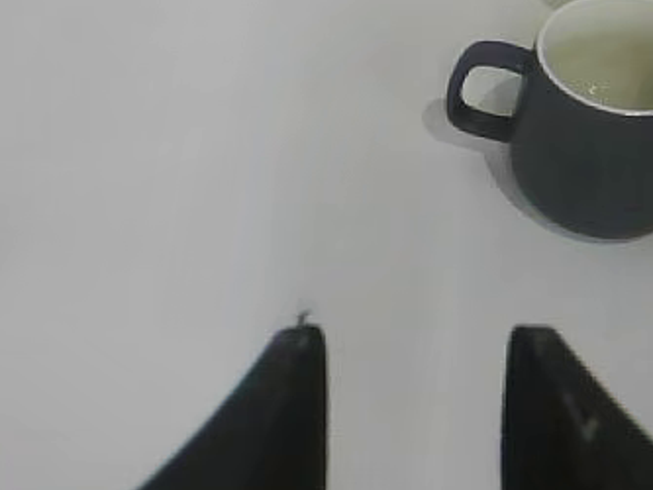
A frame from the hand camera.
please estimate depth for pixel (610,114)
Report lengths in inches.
Roughly 15.0 inches.
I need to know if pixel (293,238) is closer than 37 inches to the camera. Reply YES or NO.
YES.
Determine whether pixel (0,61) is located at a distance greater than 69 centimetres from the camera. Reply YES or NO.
NO.
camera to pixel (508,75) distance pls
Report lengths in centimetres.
Roughly 49.8 centimetres.
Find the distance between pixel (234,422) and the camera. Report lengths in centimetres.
Roughly 9.5 centimetres.
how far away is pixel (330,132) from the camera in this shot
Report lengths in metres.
Roughly 0.480 metres.
